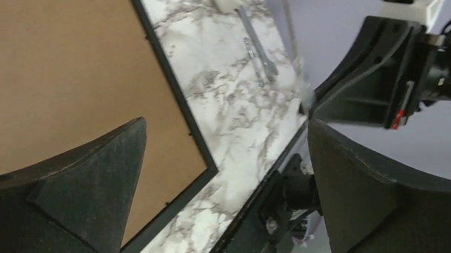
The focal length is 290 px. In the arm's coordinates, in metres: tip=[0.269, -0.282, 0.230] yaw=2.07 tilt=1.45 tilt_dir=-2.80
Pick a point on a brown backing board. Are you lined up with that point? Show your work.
Brown backing board: at (81, 73)
Going straight down, the gripper lands at: (55, 177)
Gap right in the picture: about -0.006 m (as if seen from straight overhead; perspective puts the point's pixel right of the landing spot)
Gap up in the picture: about 0.107 m
Picture right, in the arm's axes = (cos(yaw), sin(yaw)) = (cos(2.07), sin(2.07)) = (-0.479, 0.878)
Picture up, in the arm's axes = (-sin(yaw), cos(yaw)) = (-0.878, -0.479)
Move = gap right * picture right + gap up * picture up = -0.006 * (-0.479, 0.878) + 0.107 * (-0.878, -0.479) = (-0.091, -0.057) m
Target = tip + move = (0.269, -0.282) + (-0.091, -0.057) = (0.178, -0.339) m
Length of the move = sqrt((-0.091)^2 + (-0.057)^2) = 0.107 m
Lined up (within 0.02 m)? 0.107 >= 0.02, so no
